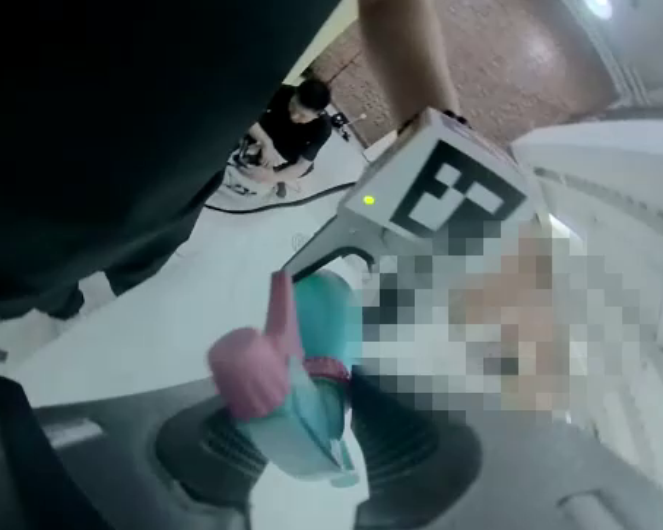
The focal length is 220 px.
Camera-to-spot at column 489, row 114 range, in cm?
296.1 cm
farther from camera: the spot at column 469, row 180 or the spot at column 460, row 76?
The spot at column 460, row 76
Along the viewing direction, how far away is the spot at column 444, row 135, in cm?
8.6 cm
If I'm looking through this camera, how far away is the spot at column 397, row 194, in cm?
11.2 cm
The spot at column 173, row 345 — depth, in cm?
20.7 cm
Please estimate how far the spot at column 444, row 135 lies from the spot at column 173, row 345. [cm]
30.0 cm
Depth reading at the spot at column 463, row 72, in cm?
276.9 cm
